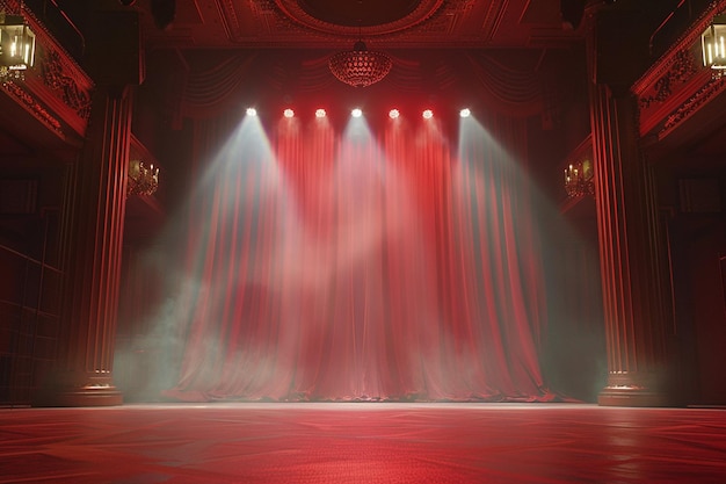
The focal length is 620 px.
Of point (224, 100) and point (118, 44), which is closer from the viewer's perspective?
point (118, 44)

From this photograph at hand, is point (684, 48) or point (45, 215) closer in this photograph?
point (684, 48)

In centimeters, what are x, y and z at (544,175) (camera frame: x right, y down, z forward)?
(202, -74, 696)

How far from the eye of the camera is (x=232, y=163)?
7.00 metres

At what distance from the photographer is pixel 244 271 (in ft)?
22.1

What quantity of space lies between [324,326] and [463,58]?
3234 mm

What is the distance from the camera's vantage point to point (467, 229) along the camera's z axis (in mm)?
6773

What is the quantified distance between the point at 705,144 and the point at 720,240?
3.51 ft

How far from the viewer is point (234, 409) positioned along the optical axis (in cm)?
426

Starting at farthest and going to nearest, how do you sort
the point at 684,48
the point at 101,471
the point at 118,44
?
the point at 118,44
the point at 684,48
the point at 101,471

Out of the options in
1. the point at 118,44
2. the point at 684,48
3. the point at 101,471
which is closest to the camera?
the point at 101,471

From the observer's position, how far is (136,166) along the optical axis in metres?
5.93

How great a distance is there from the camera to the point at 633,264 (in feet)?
15.3

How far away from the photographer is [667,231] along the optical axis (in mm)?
5488

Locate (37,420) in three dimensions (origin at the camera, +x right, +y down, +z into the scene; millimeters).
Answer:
(-1419, 779, 2725)

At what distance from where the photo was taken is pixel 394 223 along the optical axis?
682cm

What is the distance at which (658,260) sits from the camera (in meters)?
4.88

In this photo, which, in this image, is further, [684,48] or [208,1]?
[208,1]

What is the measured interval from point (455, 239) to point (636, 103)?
2.42m

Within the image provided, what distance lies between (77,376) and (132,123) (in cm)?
277

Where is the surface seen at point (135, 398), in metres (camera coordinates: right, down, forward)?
(-2.27, 1.56, 6.23)

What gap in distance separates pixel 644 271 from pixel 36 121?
4.62 metres

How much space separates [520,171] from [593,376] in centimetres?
230
